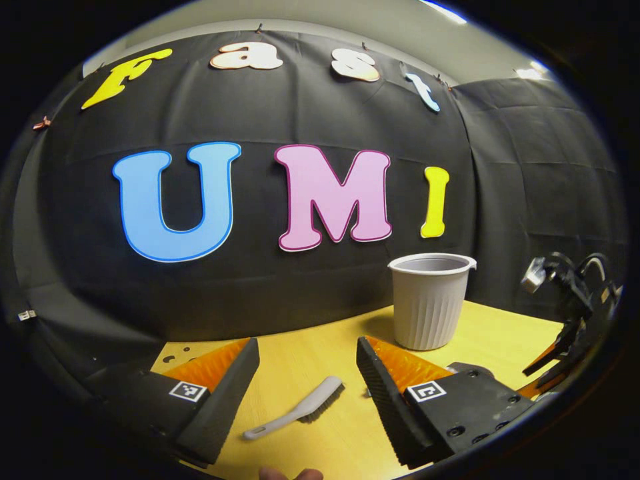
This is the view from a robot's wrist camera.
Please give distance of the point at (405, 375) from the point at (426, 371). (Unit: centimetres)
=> Roughly 1.2 centimetres
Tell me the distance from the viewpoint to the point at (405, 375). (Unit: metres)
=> Roughly 0.074 metres
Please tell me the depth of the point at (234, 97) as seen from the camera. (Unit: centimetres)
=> Roughly 36.7 centimetres
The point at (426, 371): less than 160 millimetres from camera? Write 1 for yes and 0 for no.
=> 1
